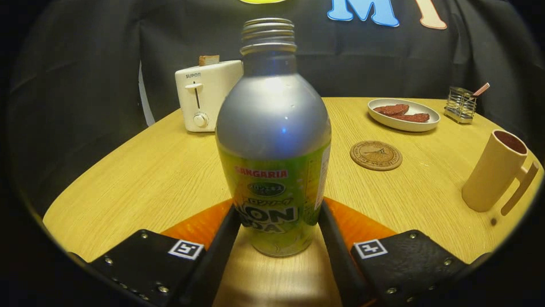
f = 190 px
Bucketing x into two bins where bin 0 is the right half, which does the small round brown coaster at pixel (375, 155) fall in, column 0 or column 1? Answer: Column 0.
If the small round brown coaster at pixel (375, 155) were nudged toward the picture's centre line, which way would it travel, right or left? Answer: Left.
